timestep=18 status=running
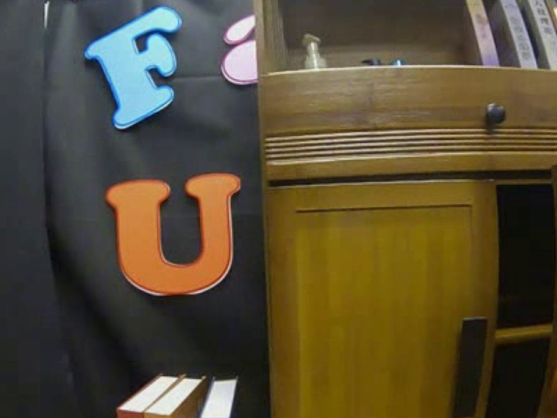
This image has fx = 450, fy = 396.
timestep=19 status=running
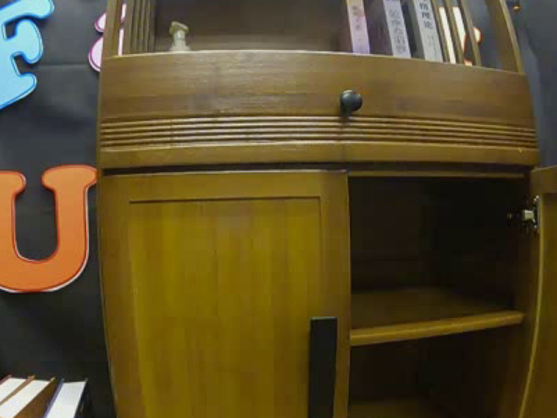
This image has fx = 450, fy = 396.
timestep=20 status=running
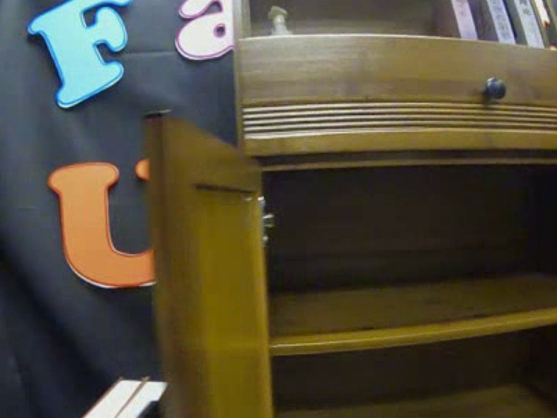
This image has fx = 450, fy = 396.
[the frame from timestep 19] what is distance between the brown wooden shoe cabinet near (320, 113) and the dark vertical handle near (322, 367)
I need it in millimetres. Roughly 315 mm.
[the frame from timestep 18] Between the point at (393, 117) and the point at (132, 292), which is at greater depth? Probably the point at (132, 292).
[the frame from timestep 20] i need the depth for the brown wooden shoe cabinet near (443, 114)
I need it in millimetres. 436 mm.
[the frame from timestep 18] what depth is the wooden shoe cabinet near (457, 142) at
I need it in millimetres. It's about 472 mm away.
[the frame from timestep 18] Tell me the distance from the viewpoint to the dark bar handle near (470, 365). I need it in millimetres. It's about 450 mm away.
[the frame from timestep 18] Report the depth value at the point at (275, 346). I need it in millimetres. About 487 mm.
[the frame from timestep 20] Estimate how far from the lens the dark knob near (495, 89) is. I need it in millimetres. Looks like 425 mm.
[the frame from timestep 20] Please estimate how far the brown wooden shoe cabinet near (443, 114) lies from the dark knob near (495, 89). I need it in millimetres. Just about 70 mm.
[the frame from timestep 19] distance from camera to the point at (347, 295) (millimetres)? Roughly 473 mm from the viewpoint.
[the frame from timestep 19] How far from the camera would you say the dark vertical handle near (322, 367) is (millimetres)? About 455 mm.
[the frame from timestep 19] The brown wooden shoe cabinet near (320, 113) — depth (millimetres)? The brown wooden shoe cabinet near (320, 113) sits about 475 mm away.
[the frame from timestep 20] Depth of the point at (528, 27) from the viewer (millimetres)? It's 624 mm away.
